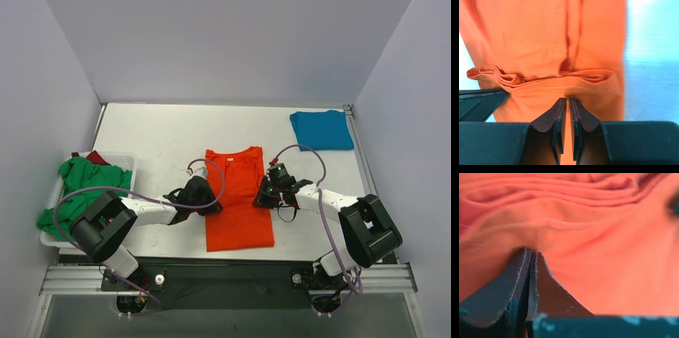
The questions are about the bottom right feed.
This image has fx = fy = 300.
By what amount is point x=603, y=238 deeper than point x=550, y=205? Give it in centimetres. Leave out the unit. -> 3.7
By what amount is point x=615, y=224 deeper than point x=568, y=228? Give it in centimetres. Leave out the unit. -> 2.6
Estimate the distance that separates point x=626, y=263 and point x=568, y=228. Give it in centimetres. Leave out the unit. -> 6.4
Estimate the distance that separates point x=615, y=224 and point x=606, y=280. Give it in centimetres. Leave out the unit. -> 3.8
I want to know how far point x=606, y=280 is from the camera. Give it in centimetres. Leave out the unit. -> 19.6
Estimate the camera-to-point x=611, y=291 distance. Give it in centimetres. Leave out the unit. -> 20.4
